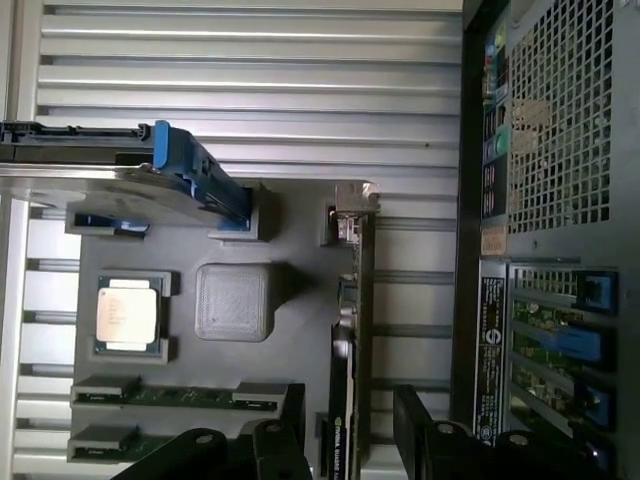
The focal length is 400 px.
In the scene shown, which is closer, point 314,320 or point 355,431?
point 355,431

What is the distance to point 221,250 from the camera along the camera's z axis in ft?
0.95

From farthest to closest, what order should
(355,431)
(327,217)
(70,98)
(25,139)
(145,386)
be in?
(70,98), (145,386), (327,217), (355,431), (25,139)

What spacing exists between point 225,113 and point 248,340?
210 millimetres

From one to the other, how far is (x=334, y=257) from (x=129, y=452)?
0.19 metres

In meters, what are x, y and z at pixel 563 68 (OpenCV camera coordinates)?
(0.113, -0.082, 0.180)

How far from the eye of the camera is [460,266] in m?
0.27

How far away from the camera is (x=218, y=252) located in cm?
28.9

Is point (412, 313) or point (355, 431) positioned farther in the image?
point (412, 313)

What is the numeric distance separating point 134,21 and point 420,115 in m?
0.23

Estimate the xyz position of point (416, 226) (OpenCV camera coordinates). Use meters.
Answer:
(0.072, -0.014, 0.292)

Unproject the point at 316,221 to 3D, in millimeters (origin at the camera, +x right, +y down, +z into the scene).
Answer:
(-2, -17, 289)

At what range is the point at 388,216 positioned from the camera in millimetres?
293

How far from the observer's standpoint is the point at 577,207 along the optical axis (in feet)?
0.55

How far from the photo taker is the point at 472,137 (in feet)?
0.90

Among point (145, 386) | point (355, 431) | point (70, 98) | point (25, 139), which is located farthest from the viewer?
point (70, 98)

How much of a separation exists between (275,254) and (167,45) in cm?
18.4

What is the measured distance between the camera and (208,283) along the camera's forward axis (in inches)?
5.77

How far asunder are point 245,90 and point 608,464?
30.0 cm

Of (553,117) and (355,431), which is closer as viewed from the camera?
(553,117)

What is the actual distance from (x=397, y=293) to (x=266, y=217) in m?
0.11

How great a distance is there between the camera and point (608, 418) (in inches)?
5.47

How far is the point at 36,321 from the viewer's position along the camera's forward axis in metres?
0.30
